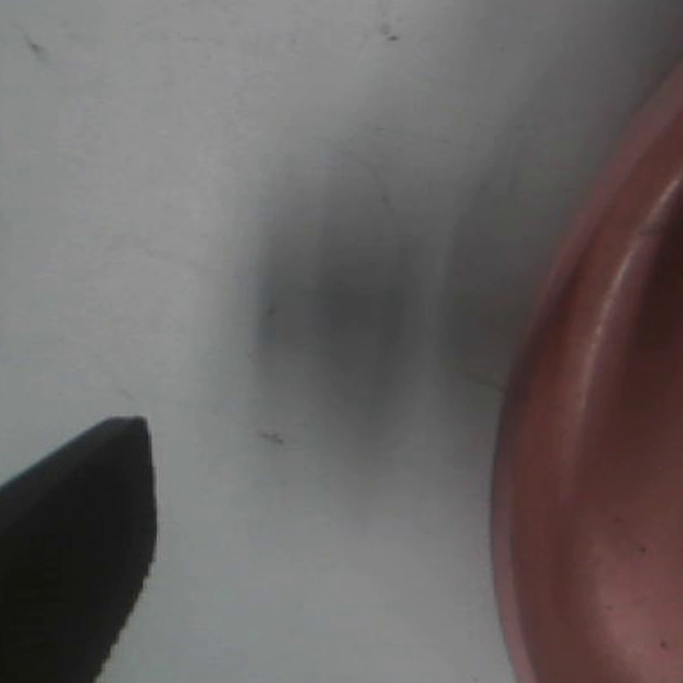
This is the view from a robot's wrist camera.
<question>Would you say the pink round plate near (639,583) is less than 4 cm from the gripper's fingertips?
Options: Yes | No</question>
<answer>No</answer>
